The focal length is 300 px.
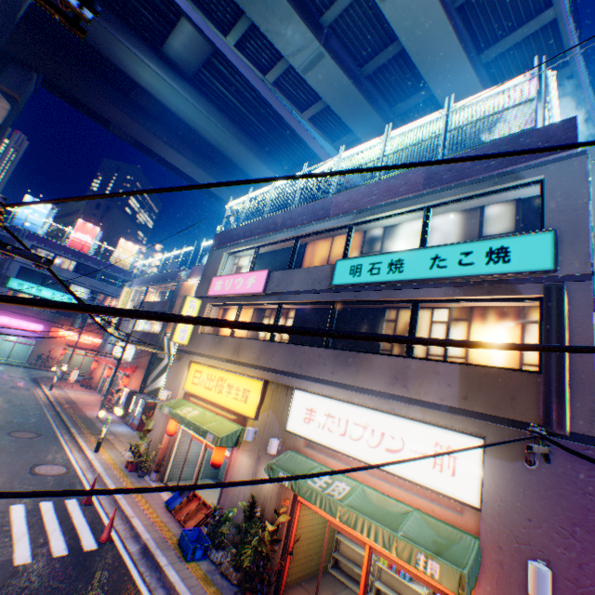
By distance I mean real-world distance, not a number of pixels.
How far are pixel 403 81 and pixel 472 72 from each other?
163 inches

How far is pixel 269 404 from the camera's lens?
1059cm

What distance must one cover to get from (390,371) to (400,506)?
115 inches

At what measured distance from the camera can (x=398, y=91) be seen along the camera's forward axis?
754 inches

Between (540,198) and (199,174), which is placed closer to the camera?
(540,198)

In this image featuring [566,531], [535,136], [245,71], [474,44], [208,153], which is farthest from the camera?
[208,153]

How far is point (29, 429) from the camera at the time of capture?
53.7 feet

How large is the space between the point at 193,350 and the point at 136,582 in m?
8.75

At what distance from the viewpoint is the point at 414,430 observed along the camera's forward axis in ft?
22.9

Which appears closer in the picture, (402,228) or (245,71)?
(402,228)

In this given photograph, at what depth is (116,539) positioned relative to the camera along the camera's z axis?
9.08m

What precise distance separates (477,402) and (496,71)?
65.5 feet

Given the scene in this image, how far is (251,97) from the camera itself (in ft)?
77.9

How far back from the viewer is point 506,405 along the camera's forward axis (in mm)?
5926

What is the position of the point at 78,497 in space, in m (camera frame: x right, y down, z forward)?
(-7.97, 7.30, 10.84)

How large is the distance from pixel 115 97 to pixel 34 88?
7551mm

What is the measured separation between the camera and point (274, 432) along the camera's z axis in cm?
998

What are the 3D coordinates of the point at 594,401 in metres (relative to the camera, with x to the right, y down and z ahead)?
(5.14, 1.79, 5.14)

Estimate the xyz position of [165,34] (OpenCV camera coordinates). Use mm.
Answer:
(-9164, -18167, 20578)

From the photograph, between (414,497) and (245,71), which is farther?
(245,71)

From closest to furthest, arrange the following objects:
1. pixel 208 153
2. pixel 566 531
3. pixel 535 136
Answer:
pixel 566 531 → pixel 535 136 → pixel 208 153

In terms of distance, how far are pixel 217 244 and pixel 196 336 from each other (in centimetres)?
550

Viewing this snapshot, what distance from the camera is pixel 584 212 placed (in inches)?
244
